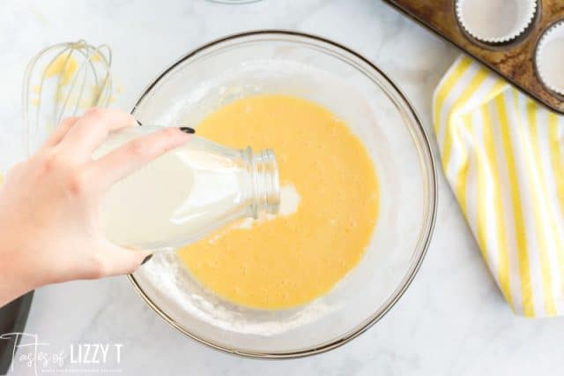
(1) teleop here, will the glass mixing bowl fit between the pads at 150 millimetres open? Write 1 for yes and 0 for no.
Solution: 0
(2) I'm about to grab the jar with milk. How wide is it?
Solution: About 80 millimetres.
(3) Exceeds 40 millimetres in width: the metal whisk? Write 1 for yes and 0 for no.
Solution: 1
